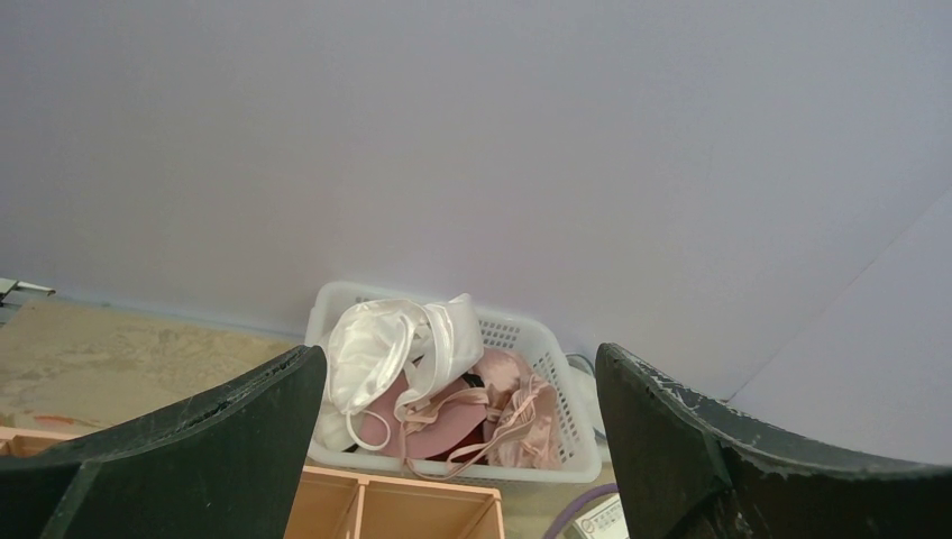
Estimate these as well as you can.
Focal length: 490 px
Input: Along the approach vector, what's the offset from the TCP to the point near (442, 432)?
Output: roughly 0.133 m
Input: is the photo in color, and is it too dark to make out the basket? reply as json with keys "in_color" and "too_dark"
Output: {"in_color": true, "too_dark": false}
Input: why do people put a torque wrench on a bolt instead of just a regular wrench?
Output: it lets you tighten the bolt to a specific torque so it isn't too loose or too tight.
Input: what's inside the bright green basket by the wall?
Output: the basket is white, not green; it holds white and pink fabric items
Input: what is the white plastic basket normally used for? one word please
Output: storage
